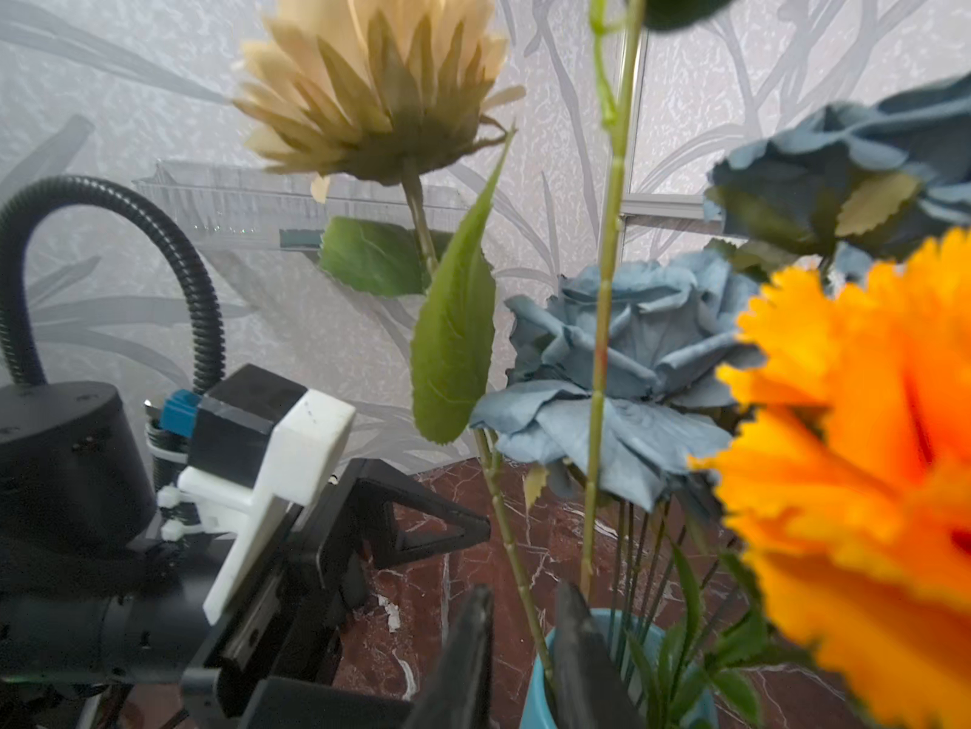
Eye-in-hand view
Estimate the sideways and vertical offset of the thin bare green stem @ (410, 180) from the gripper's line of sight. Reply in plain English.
The lateral and vertical move bringing the gripper in line with the thin bare green stem @ (410, 180) is 43 mm to the left and 77 mm up.
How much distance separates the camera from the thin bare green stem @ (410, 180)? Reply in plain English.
As far as I can tell, the thin bare green stem @ (410, 180) is 156 mm from the camera.
